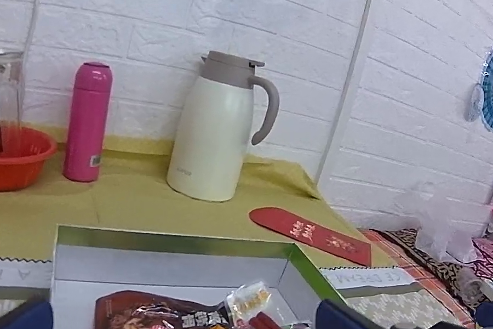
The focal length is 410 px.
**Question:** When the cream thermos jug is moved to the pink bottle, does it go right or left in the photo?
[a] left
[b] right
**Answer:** a

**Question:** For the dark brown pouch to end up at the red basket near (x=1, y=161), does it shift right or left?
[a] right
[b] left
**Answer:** b

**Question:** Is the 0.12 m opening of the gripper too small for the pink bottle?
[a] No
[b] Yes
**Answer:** a

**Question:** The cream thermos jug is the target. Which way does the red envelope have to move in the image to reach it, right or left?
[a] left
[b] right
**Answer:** a

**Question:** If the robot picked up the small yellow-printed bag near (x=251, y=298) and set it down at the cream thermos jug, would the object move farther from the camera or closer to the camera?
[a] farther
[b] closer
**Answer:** a

